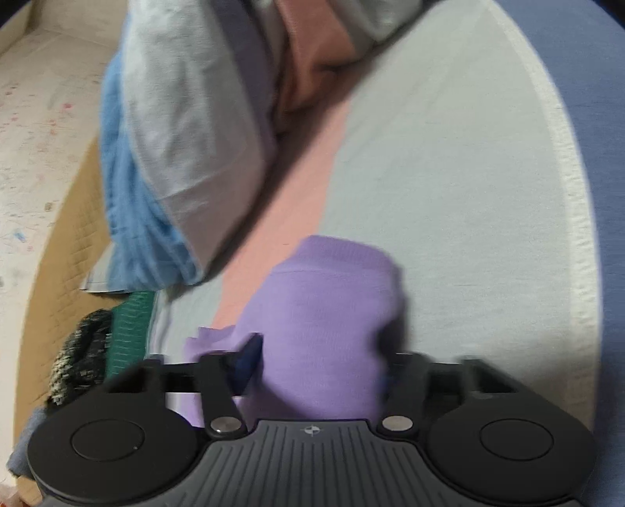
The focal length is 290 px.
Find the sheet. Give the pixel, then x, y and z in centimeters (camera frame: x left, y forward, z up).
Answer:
(449, 188), at (-6.3, 12.4, 4.1)

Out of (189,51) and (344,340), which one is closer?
(344,340)

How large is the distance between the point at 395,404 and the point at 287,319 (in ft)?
0.176

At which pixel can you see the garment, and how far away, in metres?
(324, 323), 0.102 metres

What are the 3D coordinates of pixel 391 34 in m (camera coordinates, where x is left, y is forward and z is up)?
(-0.074, 0.209, 0.242)

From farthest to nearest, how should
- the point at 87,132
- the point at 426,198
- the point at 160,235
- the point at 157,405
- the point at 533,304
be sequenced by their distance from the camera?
the point at 87,132, the point at 160,235, the point at 426,198, the point at 533,304, the point at 157,405

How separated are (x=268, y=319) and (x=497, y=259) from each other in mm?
93

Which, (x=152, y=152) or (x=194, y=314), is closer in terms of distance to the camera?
(x=152, y=152)

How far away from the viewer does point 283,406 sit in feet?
0.294

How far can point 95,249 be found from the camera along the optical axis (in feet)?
2.993

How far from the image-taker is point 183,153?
0.212m

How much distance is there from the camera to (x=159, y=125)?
0.193m

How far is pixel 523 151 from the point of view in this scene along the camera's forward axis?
0.313ft

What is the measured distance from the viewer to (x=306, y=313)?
0.106 metres

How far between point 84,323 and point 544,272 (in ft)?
3.155

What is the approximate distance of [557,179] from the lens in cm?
8.1

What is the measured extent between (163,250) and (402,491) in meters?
0.337

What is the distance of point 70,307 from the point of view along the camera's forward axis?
2.564 ft

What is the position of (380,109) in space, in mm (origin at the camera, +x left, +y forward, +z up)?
(-47, 186, 122)
